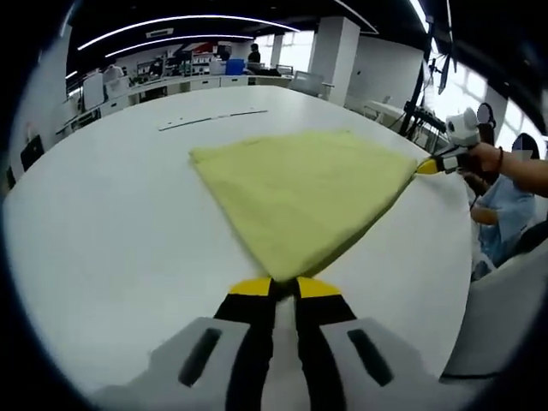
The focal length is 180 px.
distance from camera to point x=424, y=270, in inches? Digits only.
5.4
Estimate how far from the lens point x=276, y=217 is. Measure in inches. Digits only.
6.4
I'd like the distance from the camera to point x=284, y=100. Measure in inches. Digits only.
24.6
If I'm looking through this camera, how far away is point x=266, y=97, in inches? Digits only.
25.0
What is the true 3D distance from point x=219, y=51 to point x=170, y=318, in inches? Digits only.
213.3
